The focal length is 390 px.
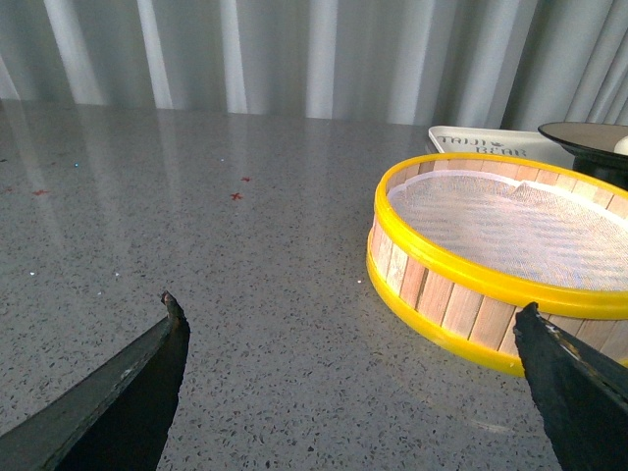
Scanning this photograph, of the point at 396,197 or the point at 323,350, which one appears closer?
the point at 323,350

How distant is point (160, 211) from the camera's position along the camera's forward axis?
395 mm

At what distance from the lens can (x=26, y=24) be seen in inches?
26.39

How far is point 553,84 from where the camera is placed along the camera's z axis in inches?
25.82

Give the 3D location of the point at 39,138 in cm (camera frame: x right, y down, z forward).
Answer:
(-40.2, -15.1, 56.9)

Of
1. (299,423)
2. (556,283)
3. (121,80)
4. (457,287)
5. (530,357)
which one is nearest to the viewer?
(530,357)

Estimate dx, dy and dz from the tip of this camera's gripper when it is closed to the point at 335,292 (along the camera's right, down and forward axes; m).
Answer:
(0.007, 0.018, 0.196)

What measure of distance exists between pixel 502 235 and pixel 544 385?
0.867ft

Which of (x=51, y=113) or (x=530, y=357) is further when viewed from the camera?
(x=51, y=113)

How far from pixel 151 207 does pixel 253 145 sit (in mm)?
228

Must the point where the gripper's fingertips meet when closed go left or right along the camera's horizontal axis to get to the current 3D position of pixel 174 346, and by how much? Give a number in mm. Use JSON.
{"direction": "left", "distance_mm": 40}

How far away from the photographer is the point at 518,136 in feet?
2.246

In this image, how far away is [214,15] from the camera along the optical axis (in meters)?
0.640

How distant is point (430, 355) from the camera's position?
0.248 metres

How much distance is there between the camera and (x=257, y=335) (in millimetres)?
257

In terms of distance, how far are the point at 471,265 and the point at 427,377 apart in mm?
72

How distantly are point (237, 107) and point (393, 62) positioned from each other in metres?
0.289

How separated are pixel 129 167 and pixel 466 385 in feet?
1.478

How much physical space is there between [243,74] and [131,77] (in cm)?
22.2

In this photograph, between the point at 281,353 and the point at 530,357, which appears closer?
the point at 530,357

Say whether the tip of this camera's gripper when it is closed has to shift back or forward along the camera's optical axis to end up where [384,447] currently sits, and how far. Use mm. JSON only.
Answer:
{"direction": "forward", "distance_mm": 93}

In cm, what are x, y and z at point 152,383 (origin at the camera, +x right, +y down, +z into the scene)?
(-3.3, 2.9, 7.9)

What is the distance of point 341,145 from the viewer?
60.9cm

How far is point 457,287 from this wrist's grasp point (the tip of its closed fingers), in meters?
0.150

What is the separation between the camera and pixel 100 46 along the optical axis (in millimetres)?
683

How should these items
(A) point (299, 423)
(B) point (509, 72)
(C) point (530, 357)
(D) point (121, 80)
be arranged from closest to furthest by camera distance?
(C) point (530, 357) < (A) point (299, 423) < (B) point (509, 72) < (D) point (121, 80)

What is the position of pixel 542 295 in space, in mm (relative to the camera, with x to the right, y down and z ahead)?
(123, 29, 208)
